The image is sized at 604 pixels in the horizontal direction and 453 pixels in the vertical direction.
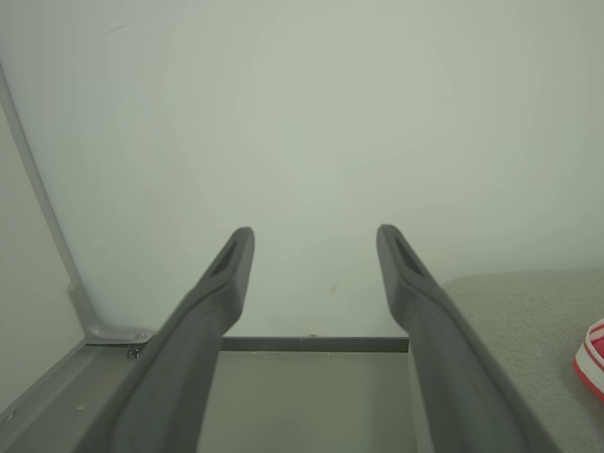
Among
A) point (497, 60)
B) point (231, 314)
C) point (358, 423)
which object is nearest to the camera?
point (231, 314)

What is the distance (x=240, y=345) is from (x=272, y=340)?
9.8 cm

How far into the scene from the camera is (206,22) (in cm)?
60.0

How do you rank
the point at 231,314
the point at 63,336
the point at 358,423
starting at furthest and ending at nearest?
the point at 63,336, the point at 358,423, the point at 231,314

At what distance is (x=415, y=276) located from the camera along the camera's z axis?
8.7cm

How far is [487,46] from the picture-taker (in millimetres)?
528

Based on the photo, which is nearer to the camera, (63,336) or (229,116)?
(229,116)

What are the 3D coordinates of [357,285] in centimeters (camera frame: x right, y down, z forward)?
(13.4, 14.4, 76.3)

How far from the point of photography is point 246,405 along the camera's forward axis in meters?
0.727

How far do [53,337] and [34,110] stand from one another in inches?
23.04

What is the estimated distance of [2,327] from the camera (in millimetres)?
692

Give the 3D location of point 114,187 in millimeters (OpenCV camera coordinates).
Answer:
(-472, -99, 777)

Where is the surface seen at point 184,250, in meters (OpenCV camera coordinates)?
(-0.305, 0.063, 0.812)

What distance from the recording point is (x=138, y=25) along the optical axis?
62.6 centimetres

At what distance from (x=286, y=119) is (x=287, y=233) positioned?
0.840 feet

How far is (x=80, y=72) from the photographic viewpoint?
68.5 cm

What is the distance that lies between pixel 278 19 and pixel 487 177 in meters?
0.500

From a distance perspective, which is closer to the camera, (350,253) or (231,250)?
(231,250)

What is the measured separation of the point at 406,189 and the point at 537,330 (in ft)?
1.207

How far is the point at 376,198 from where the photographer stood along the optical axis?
672 millimetres

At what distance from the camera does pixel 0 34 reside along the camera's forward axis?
68.4 cm

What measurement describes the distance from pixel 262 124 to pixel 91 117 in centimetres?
41.8

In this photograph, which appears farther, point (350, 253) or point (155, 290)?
point (155, 290)
